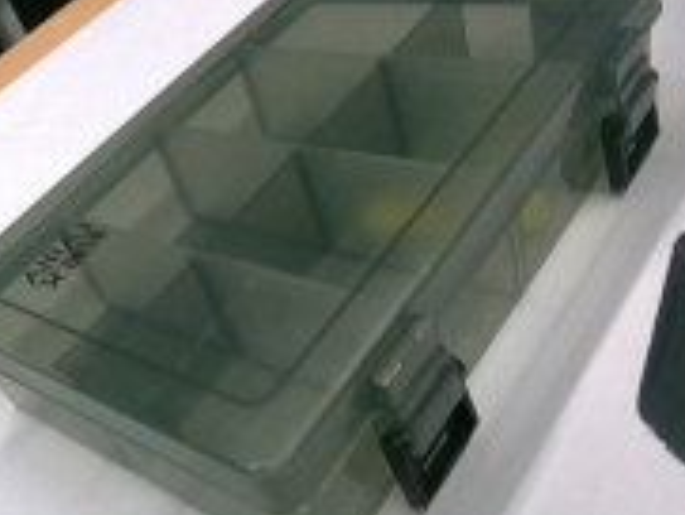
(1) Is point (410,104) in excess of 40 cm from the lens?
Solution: no
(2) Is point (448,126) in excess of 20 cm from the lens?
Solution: yes
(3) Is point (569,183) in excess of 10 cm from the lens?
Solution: yes
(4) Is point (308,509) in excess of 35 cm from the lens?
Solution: no
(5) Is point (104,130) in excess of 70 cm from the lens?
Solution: no
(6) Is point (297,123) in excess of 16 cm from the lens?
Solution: yes
